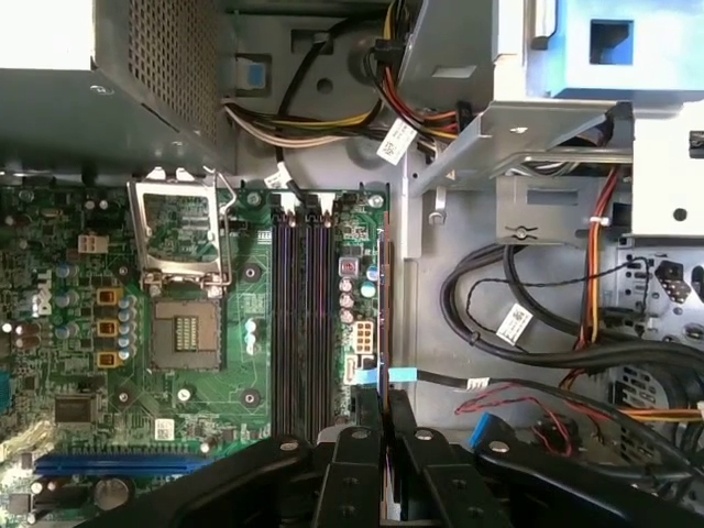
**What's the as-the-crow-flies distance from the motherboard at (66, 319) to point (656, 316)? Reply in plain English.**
Estimated: 13.5 inches.

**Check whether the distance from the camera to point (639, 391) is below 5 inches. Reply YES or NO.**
NO

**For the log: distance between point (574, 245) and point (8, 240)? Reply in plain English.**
It's about 12.5 inches.

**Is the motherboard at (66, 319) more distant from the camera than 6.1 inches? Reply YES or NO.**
YES

